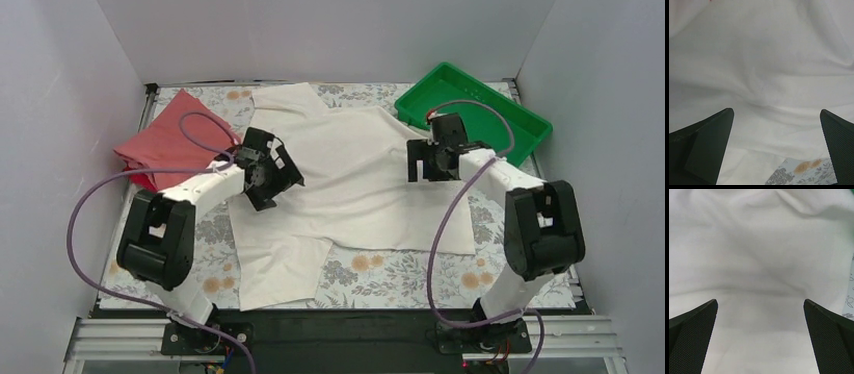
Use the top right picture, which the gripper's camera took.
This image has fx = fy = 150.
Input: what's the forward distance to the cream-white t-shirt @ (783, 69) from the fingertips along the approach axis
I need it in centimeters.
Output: approx. 5.6 cm
